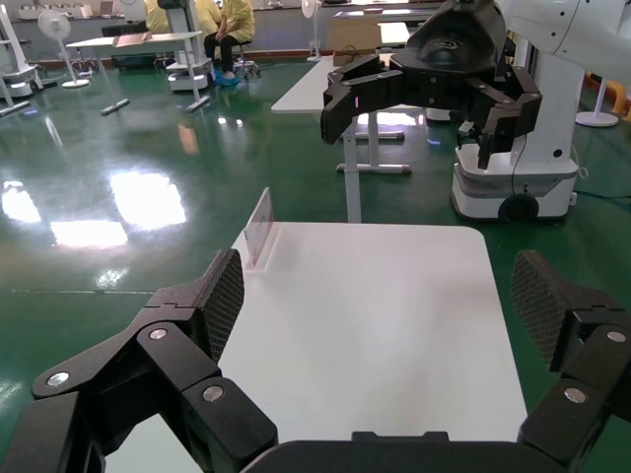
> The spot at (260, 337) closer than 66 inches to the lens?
Yep
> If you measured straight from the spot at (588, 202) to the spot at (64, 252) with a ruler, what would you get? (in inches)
91.0 inches
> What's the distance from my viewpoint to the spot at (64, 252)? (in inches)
76.7 inches
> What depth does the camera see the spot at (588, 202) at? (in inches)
71.1 inches
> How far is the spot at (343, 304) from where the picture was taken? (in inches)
28.7 inches
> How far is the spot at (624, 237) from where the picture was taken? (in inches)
61.9 inches
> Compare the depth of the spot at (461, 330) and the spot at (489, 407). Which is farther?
The spot at (461, 330)
